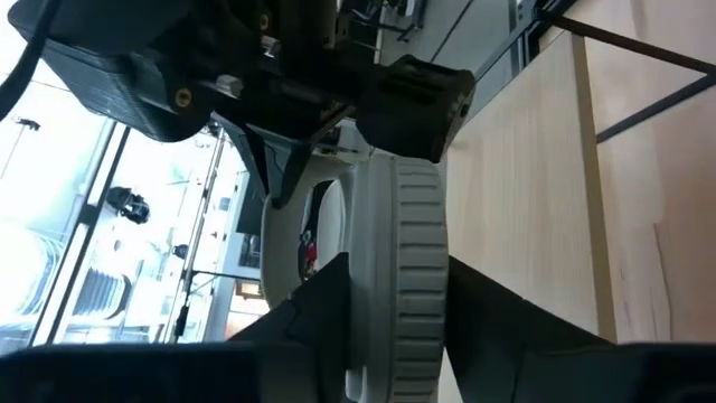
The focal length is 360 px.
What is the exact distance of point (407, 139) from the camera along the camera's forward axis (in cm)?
12.3

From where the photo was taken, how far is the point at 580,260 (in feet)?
0.731

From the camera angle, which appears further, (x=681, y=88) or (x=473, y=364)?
(x=681, y=88)

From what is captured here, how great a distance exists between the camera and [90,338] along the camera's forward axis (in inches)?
131.15

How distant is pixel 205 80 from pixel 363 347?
0.087 meters

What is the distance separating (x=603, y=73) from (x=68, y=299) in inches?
111.44

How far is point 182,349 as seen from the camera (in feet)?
0.115

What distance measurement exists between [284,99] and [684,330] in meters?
0.357

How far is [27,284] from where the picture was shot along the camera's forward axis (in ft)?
7.255

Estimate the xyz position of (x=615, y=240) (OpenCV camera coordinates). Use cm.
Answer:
(25.9, 3.6, 36.5)

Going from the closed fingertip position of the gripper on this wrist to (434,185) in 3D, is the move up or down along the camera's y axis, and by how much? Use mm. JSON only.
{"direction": "up", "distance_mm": 24}

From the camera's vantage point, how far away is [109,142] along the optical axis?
7.983 feet

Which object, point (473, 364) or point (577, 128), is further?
point (577, 128)

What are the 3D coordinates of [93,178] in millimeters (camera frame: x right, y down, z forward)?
(-1753, -174, 2347)

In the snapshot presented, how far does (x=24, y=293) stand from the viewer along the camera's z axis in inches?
86.38

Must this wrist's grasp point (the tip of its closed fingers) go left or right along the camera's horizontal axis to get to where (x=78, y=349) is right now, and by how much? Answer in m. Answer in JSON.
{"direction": "left", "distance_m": 0.038}

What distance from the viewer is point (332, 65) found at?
0.485ft

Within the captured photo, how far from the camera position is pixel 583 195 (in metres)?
0.229

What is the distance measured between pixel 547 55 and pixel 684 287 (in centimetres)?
22.2

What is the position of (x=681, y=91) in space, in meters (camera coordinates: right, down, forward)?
(0.292, -0.104, 0.326)

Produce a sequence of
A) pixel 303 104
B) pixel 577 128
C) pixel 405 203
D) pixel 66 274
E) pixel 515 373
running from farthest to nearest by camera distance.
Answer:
pixel 66 274
pixel 577 128
pixel 303 104
pixel 405 203
pixel 515 373

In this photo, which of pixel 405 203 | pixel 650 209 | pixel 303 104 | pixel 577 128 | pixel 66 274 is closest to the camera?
pixel 405 203

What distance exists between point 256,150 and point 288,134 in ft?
0.104

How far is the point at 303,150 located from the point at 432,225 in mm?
109

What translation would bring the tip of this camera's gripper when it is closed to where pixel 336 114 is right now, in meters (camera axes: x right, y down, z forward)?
(-0.021, -0.059, 0.051)

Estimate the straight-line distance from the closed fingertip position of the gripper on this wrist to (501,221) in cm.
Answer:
23.0
